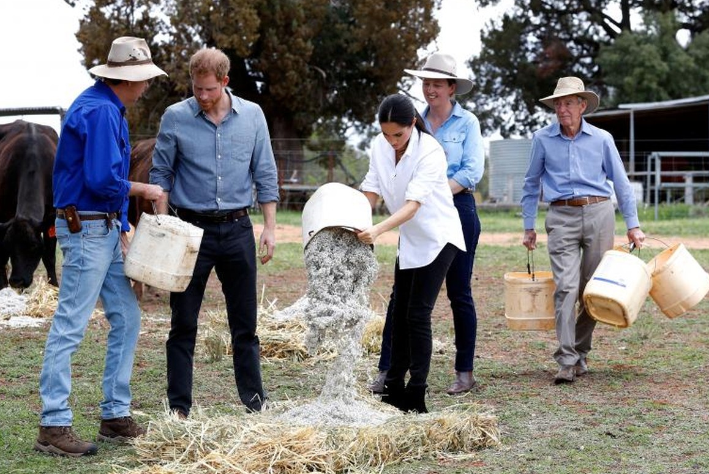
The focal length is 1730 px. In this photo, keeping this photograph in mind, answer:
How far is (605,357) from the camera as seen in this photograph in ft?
40.1

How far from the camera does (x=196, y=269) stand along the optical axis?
8.72 m

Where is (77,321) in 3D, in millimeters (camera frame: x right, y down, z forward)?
(-1288, 391, 8031)

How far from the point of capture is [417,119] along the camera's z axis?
896cm

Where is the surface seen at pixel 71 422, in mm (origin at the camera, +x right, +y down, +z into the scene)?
(-1316, 864, 8031)

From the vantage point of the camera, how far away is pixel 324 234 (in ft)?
27.2

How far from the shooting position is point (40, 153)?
52.2ft

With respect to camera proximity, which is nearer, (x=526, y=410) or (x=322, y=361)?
(x=526, y=410)

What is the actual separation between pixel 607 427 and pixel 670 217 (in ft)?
96.2

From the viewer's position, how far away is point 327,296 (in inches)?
326

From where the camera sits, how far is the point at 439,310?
52.6 feet

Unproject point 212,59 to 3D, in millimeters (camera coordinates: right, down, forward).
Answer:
(-695, -868, 8434)

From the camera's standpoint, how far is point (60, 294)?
8.05 m

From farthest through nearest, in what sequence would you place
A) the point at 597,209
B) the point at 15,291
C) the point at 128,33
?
1. the point at 128,33
2. the point at 15,291
3. the point at 597,209

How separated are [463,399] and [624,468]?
8.09ft

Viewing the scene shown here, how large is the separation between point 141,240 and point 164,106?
134ft

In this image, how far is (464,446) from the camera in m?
8.06

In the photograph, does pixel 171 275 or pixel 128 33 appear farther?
pixel 128 33

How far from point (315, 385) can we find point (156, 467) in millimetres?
3463

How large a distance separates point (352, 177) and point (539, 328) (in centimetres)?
3515

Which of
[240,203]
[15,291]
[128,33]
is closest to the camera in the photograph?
[240,203]

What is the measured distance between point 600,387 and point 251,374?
2.43 meters
